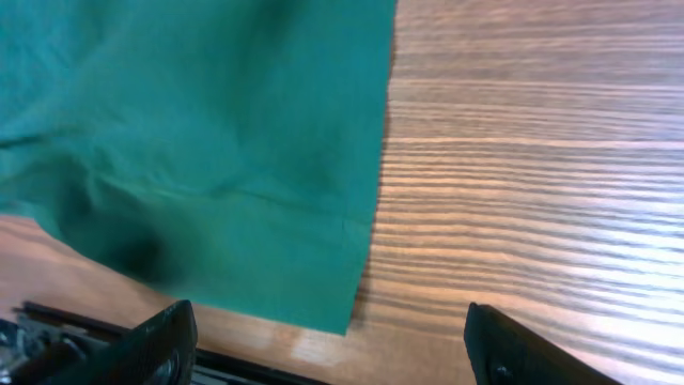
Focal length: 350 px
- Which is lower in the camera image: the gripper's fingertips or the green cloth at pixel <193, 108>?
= the gripper's fingertips
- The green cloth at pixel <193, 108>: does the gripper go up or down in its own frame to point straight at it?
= up
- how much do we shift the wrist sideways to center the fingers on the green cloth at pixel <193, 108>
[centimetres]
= left 11
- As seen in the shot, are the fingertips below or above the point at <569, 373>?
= above
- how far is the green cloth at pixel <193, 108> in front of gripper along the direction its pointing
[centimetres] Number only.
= 19
